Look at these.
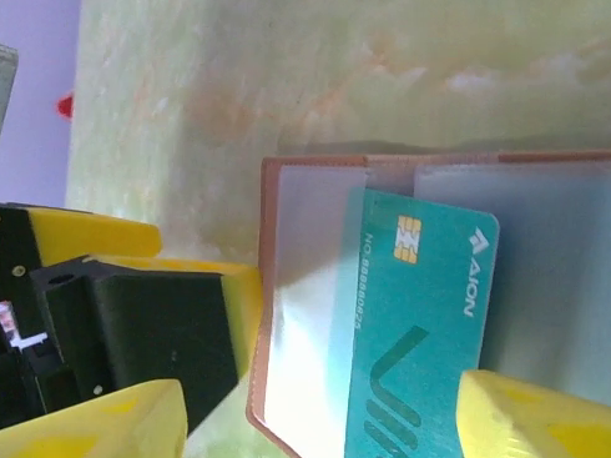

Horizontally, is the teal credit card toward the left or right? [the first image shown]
Right.

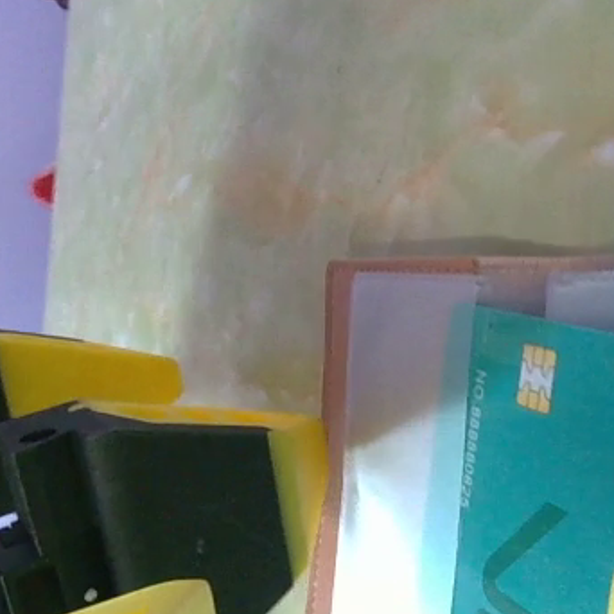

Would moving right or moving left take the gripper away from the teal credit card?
Left.

